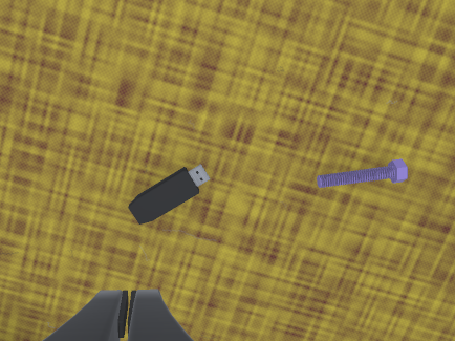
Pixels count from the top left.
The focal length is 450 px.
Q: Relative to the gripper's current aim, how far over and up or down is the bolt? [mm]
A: 102 mm to the right; 11 mm up.
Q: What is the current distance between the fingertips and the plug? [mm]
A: ~88 mm.
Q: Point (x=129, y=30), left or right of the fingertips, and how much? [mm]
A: 5 mm to the left.
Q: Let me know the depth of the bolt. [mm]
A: ~203 mm.
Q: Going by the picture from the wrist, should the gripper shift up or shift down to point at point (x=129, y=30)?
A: Up.
